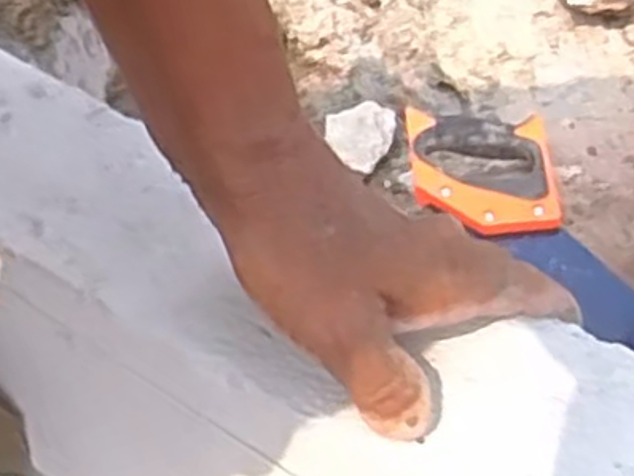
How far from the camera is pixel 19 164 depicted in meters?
0.477

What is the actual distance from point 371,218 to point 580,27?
27.21 inches

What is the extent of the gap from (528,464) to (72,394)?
0.781ft

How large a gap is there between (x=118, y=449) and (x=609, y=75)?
2.037 feet

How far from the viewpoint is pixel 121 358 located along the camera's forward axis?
16.63 inches

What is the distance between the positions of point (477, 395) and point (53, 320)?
19.2 centimetres

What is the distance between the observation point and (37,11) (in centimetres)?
100.8

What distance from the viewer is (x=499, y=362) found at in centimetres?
36.7

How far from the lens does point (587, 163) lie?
2.676 ft

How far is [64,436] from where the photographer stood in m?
0.522

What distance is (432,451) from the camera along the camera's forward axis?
0.339 m

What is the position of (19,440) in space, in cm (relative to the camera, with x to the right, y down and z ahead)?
(-15.8, 10.9, 55.8)

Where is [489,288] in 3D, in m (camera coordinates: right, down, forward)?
(0.061, 0.018, 0.352)

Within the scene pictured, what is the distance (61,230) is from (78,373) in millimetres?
68

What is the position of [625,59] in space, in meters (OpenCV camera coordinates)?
(0.285, -0.165, 0.911)

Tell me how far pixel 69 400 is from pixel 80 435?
0.085ft

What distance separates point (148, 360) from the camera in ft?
1.330

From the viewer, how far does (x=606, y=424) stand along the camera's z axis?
0.339 meters
